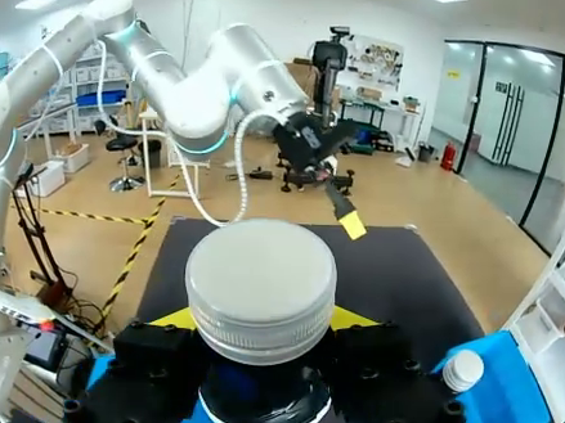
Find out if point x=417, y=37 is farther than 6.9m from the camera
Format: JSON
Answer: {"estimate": false}
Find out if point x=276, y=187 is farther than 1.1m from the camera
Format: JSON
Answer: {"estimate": true}
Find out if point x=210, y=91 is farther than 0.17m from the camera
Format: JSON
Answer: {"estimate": true}
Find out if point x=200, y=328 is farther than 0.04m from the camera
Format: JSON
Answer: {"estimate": true}
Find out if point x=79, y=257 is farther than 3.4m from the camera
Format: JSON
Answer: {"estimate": false}
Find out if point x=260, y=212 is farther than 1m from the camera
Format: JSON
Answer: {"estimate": true}
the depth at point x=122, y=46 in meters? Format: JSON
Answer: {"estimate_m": 0.42}
